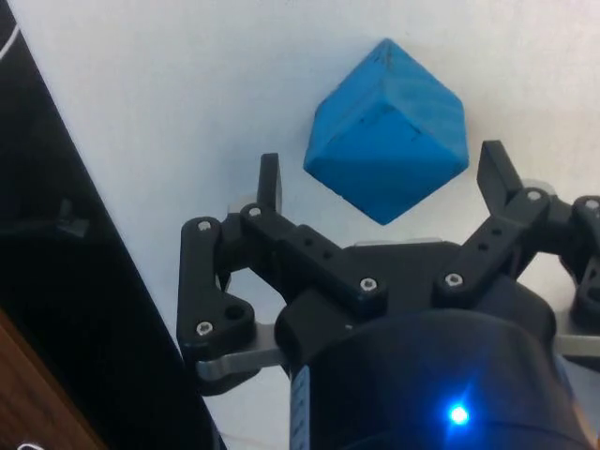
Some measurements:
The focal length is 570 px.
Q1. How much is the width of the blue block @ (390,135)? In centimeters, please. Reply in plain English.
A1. Around 7.0 centimeters across.

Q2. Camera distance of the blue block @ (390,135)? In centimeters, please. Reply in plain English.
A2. I'd say 21.2 centimeters.

